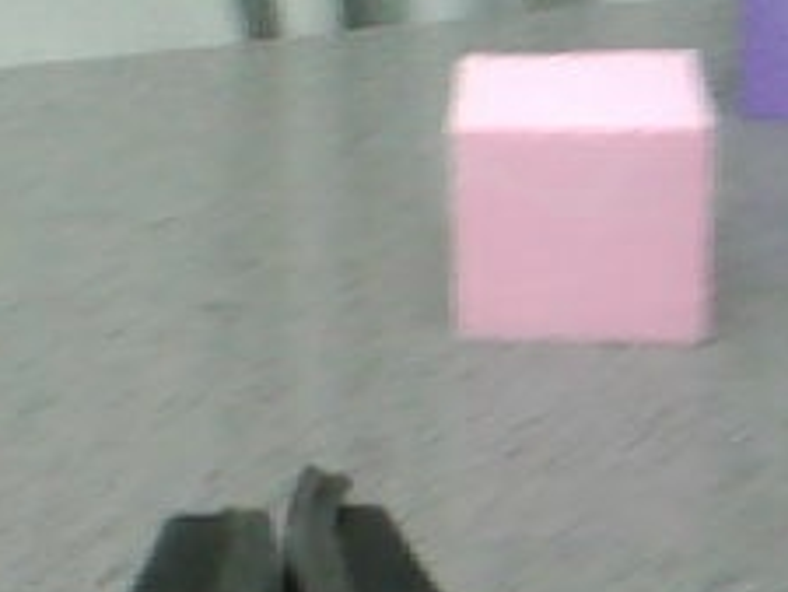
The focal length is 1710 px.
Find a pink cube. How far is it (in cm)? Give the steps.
Pixel: (576, 152)
Edge pixels: (581, 54), (581, 338)
Span in the image = 338 - 54 = 284 px
Actual span ≈ 7.6 cm
Depth = focal length × actual span / span in the image = 1710 × 7.6 / 284 = 45.8 cm
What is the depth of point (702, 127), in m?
0.411
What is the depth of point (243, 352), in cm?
44.8
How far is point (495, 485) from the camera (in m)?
0.381
